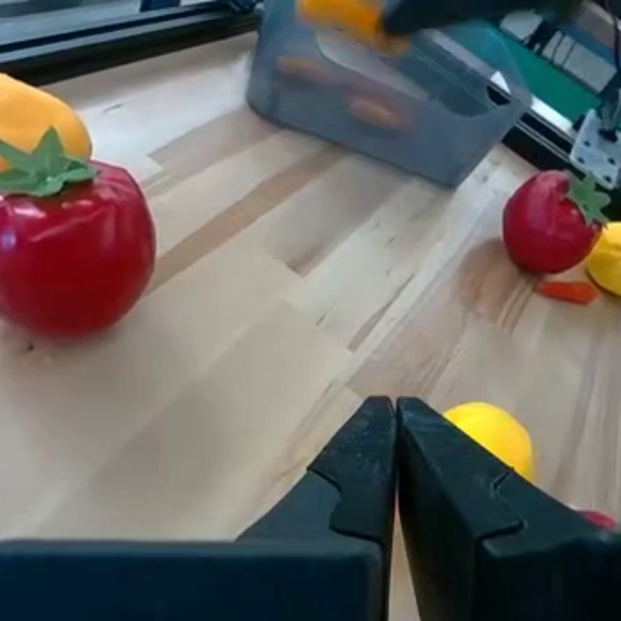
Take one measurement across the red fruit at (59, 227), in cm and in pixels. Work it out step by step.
Real size: about 7.0 cm
Edges: (59, 143), (59, 336)
Apparent size = 336 - 143 = 193 px
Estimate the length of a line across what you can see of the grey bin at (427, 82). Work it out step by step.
Real size: about 18.6 cm
Edges: (254, 55), (518, 117)
Apparent size = sqrt((518 - 254)^2 + (117 - 55)^2) = 271 px
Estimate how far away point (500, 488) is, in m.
0.07
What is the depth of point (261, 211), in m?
0.33
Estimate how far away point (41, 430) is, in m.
0.20
